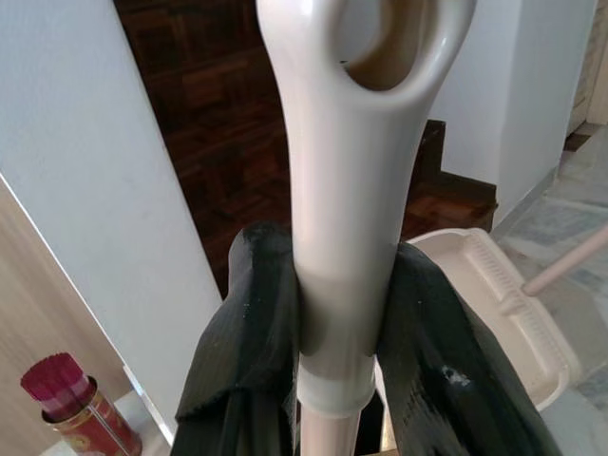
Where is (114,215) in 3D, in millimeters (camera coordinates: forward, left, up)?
(419, 213, 11)

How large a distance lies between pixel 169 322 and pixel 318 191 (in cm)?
50.3

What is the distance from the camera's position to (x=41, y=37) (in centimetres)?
33.0

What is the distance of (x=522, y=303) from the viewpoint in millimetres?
527

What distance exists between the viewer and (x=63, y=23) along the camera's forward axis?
33.7cm

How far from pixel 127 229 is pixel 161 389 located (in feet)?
0.815

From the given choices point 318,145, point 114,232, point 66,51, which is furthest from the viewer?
point 114,232

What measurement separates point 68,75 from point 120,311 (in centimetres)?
26.4

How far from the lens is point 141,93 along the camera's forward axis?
1.300 ft

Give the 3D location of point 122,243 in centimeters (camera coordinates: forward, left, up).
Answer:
(43.5, 21.3, -2.1)

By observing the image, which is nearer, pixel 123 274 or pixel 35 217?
pixel 35 217

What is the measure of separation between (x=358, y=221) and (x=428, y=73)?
0.026 meters

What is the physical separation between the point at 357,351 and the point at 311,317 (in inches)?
0.59

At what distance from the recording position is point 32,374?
0.735 m

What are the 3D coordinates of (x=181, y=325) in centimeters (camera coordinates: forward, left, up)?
(52.7, 17.5, -13.8)

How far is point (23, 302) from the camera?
814 mm

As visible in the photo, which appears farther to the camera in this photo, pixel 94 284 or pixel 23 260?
pixel 23 260

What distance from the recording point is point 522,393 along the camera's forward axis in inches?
2.55

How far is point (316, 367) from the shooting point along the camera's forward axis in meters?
0.092

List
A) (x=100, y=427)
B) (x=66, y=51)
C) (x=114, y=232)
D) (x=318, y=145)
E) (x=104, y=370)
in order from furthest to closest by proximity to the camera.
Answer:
(x=104, y=370), (x=100, y=427), (x=114, y=232), (x=66, y=51), (x=318, y=145)

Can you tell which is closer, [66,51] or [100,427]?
[66,51]

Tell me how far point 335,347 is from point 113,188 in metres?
0.394

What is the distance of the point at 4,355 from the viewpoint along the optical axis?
0.823 metres
